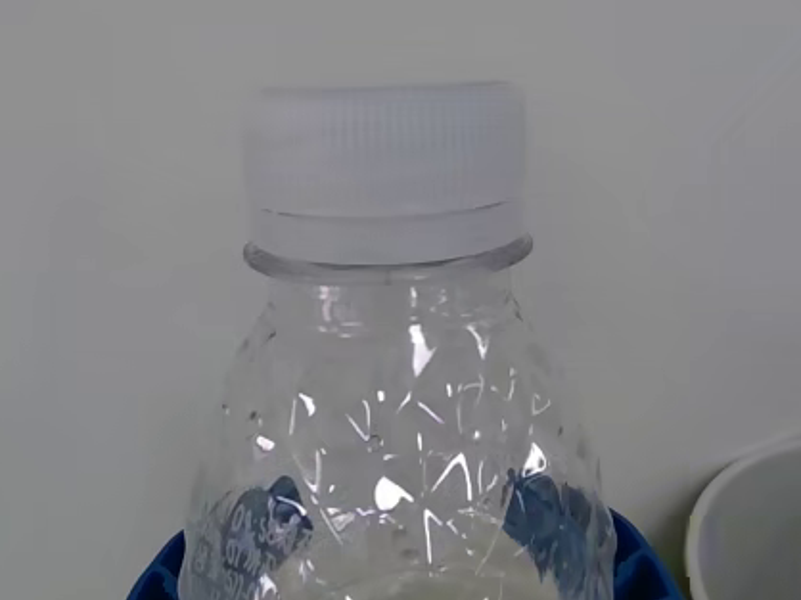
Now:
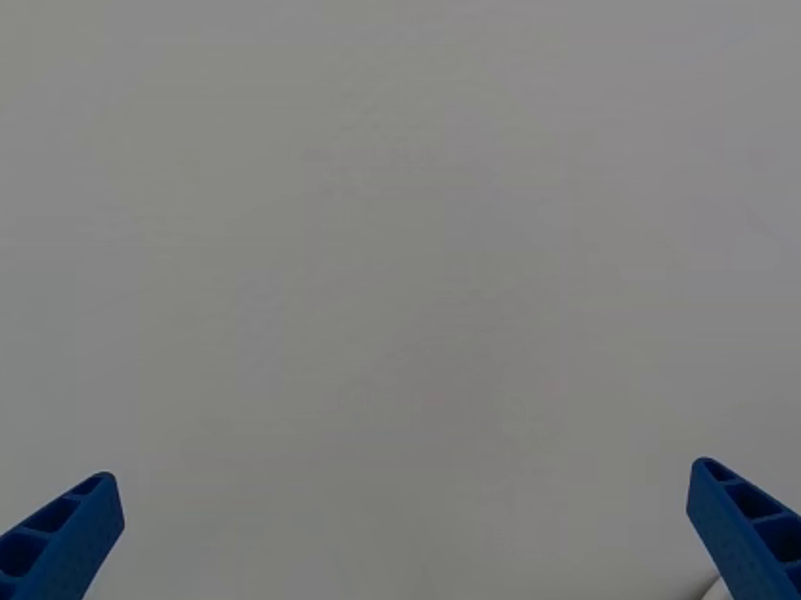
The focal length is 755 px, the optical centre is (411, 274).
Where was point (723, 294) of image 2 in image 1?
[736, 255]
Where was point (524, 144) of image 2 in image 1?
[583, 156]
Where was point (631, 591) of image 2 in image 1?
[658, 476]
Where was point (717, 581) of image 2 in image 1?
[726, 470]
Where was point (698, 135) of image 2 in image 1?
[719, 137]
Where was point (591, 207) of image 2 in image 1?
[633, 197]
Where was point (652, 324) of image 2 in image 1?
[678, 280]
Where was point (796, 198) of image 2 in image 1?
[799, 178]
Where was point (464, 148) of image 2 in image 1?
[540, 162]
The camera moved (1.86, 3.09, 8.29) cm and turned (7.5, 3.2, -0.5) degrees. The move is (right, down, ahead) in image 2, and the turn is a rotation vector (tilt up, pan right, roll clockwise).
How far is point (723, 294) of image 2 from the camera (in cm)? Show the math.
In image 1: (736, 255)
Lens distortion: small
With the camera's turn undone = (736, 255) rotated by (-7.5, -3.2, 0.5) degrees = (688, 356)
Parallax in y = 356 - 294 = 62 px
Pixels from centre = 356 - 274 = 82 px
Depth = (focal length * move down - pixels from centre * move ahead) / parallax = (755 * 3.09 - 82 * 8.29) / 62 = (2332.95 - 679.78) / 62 = 1653.17 / 62 = 26.7 cm
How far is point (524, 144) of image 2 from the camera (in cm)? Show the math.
In image 1: (583, 156)
Lens distortion: small
With the camera's turn undone = (583, 156) rotated by (-7.5, -3.2, 0.5) degrees = (538, 258)
Parallax in y = 258 - 144 = 114 px
Pixels from centre = 258 - 274 = -16 px
Depth = (focal length * move down - pixels from centre * move ahead) / parallax = (755 * 3.09 - (-16) * 8.29) / 114 = (2332.95 - (-132.64)) / 114 = 2465.59 / 114 = 21.6 cm
